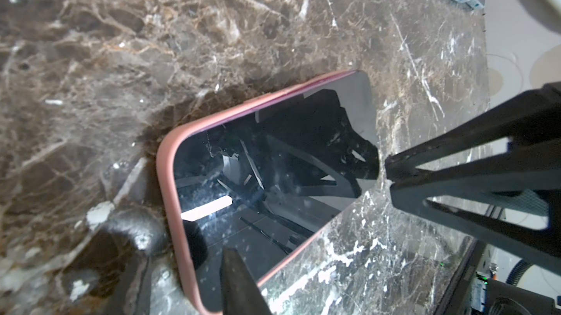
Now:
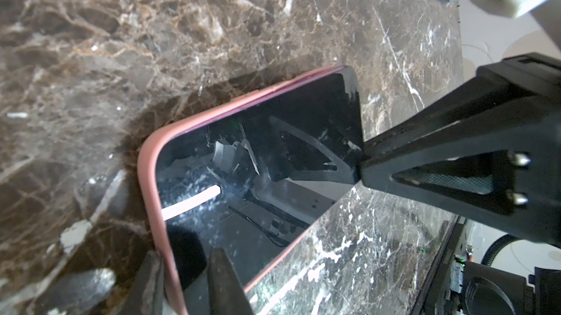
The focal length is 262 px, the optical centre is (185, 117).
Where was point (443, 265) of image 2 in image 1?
[463, 282]
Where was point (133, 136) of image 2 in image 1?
[154, 127]
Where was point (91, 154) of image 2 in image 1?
[116, 141]
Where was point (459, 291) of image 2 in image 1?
[481, 310]
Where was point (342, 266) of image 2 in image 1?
[354, 271]
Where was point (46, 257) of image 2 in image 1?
[74, 232]
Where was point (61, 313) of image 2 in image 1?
[85, 285]
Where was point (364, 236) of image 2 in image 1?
[378, 243]
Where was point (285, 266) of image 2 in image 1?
[295, 265]
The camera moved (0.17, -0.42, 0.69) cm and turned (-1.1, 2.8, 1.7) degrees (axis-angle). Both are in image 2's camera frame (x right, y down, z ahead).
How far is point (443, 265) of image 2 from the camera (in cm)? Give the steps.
In image 1: (463, 282)
Lens distortion: small, but non-square pixels can throw off triangulation
Depth by eye: about 33.0 cm
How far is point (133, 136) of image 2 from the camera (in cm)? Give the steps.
In image 1: (154, 127)
Lens distortion: small
With the camera's turn undone = (154, 127) rotated by (1.1, -2.8, -1.7) degrees = (141, 123)
Shift in y = 123 - 136 = -13 px
Pixels from centre = 123 - 117 = 6 px
Depth = (focal length * move down - pixels from centre * move ahead) / shift = (262 * (-0.42) - 6 * 0.69) / (-13) = (-110.04 - 4.14) / (-13) = -114.18 / (-13) = 8.8 cm
